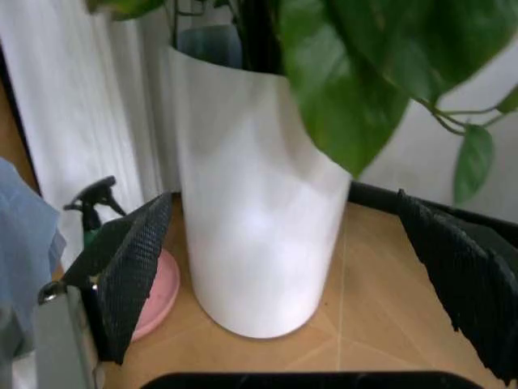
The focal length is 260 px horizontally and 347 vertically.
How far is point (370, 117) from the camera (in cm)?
26.6
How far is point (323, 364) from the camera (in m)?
0.528
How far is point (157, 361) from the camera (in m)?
0.510
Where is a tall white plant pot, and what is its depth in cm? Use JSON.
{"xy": [251, 202], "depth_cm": 40.7}
